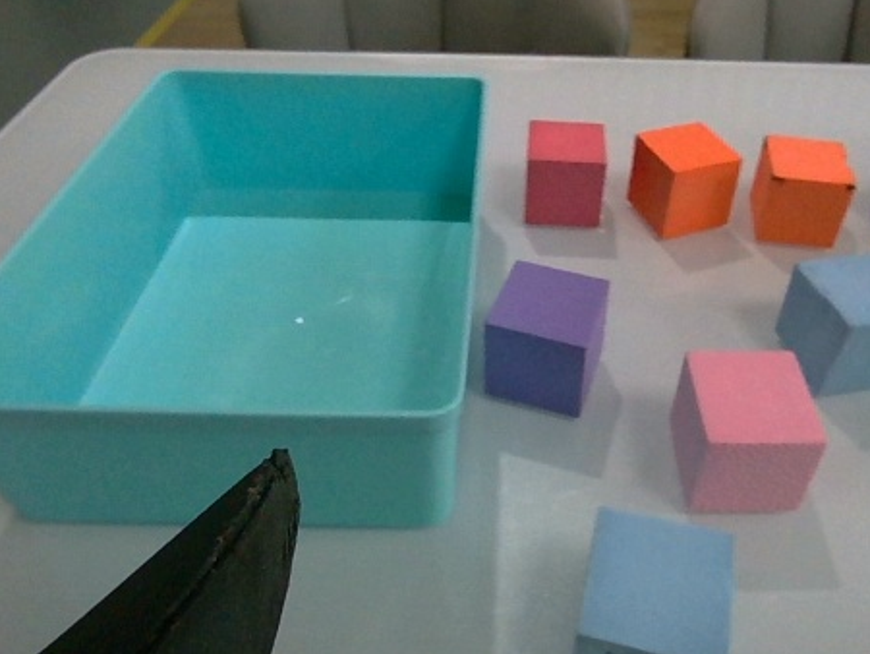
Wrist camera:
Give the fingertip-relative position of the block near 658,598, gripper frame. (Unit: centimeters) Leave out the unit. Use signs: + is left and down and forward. -4.6, 19.4, 12.5
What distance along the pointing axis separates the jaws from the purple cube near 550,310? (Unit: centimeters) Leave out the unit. 29.1
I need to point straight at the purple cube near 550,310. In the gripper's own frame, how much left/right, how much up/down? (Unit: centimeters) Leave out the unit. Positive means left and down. -0.7, 16.2
